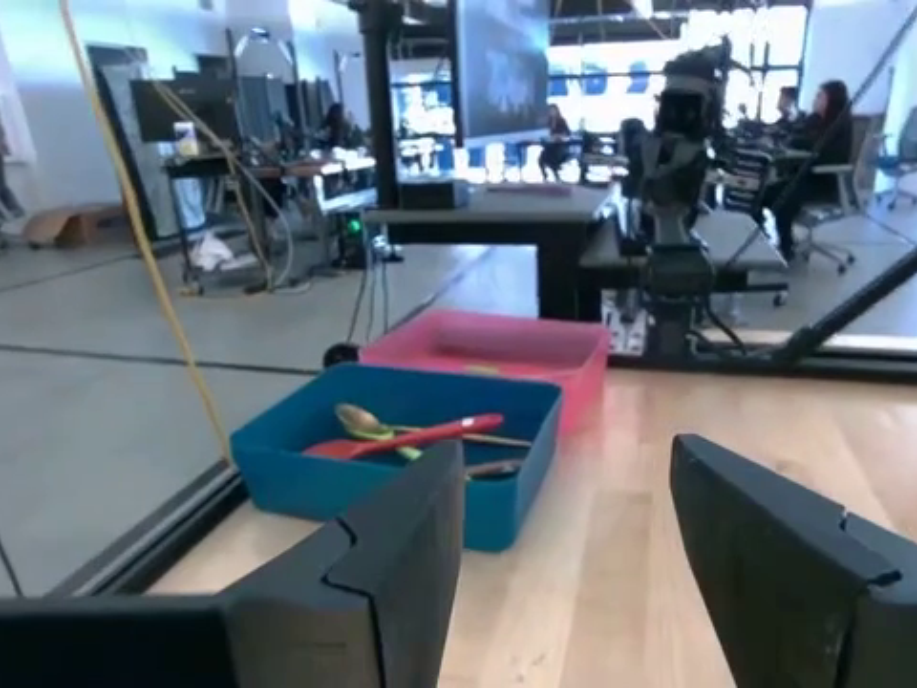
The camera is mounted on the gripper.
TCP lateral offset to the blue tray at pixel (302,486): left: 17.4 centimeters
end effector advance needed to reach the blue tray: 33.1 centimeters
